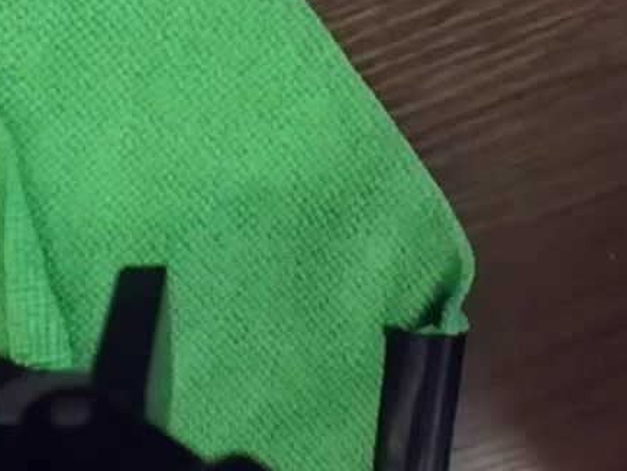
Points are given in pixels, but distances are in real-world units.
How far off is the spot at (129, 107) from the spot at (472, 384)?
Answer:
Just about 11.3 centimetres.
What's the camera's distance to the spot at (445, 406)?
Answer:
26.7 centimetres or so.
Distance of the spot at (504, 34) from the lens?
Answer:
About 25.2 centimetres from the camera.
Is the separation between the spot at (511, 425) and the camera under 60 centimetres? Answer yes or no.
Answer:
Yes.
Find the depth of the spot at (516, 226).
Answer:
It's roughly 26.7 centimetres from the lens.
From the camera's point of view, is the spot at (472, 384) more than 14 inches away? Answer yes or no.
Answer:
No.
